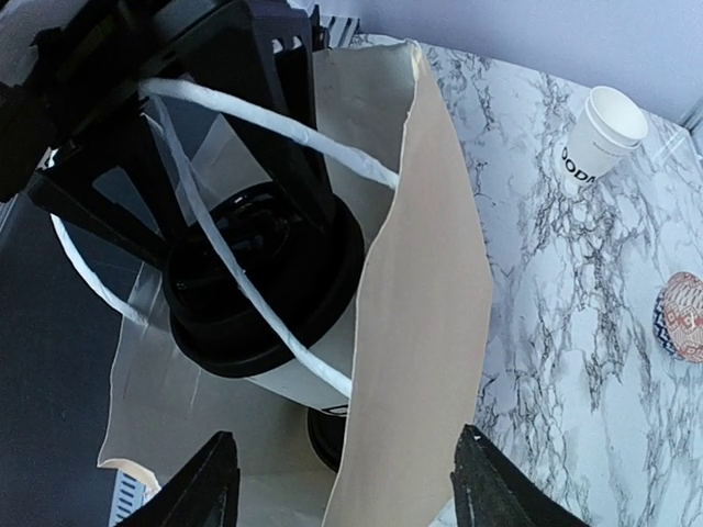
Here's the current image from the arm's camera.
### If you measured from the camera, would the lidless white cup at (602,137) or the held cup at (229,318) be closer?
the held cup

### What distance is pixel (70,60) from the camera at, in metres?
0.077 meters

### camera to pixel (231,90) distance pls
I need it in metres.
0.087 meters

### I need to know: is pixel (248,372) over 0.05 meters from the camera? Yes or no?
yes

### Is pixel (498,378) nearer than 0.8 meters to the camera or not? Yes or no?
yes

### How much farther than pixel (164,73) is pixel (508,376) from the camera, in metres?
0.272 meters

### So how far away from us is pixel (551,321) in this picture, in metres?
0.385 meters

